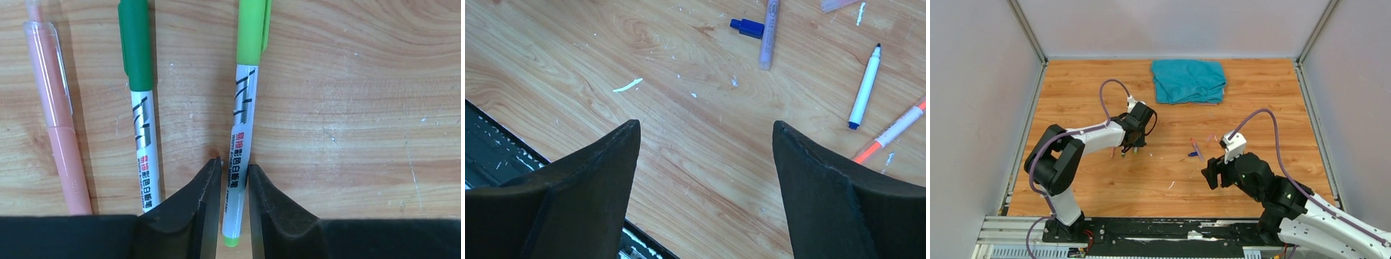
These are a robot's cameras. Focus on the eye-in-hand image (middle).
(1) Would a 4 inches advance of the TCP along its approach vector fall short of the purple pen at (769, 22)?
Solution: Yes.
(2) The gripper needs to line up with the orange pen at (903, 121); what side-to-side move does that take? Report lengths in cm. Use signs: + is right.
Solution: 18.2
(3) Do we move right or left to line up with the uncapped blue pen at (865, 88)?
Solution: right
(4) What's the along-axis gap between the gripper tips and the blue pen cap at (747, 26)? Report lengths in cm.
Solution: 15.8
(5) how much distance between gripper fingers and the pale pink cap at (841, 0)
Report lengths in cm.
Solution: 22.6
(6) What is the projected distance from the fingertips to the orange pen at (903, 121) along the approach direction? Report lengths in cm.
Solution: 6.6
